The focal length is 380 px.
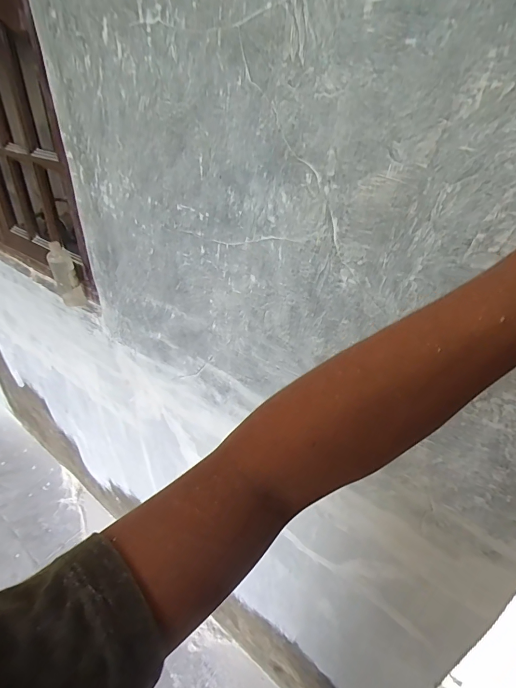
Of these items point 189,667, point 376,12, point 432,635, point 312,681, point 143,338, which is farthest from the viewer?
point 189,667

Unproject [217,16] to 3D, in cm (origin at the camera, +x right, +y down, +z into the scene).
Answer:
(-4.2, -34.2, 40.0)

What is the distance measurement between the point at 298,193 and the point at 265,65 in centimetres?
12.8

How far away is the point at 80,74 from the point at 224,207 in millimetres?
315

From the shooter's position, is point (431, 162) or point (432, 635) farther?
point (432, 635)

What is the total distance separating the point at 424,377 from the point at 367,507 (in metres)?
0.445

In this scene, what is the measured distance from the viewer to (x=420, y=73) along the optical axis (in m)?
0.315

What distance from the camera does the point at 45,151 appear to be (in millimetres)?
861

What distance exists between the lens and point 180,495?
0.237m

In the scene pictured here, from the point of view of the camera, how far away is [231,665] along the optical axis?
4.185 ft

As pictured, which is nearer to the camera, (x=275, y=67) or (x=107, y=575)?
(x=107, y=575)

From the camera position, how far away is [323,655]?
0.906 metres

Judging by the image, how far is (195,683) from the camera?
122.1 cm

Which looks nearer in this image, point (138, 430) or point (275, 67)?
point (275, 67)

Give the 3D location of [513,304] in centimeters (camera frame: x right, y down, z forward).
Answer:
(12.6, -2.0, 18.8)

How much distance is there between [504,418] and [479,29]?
33.5 centimetres

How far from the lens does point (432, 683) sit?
65.9 cm

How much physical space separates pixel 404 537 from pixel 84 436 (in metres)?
1.223

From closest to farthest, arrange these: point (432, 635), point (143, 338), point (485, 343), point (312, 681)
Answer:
point (485, 343)
point (432, 635)
point (143, 338)
point (312, 681)

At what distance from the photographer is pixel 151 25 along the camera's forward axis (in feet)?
1.496

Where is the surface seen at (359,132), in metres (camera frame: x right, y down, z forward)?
(0.096, -0.200, 0.364)

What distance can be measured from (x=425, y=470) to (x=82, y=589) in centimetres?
41.4

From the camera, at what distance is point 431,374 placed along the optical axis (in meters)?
0.207
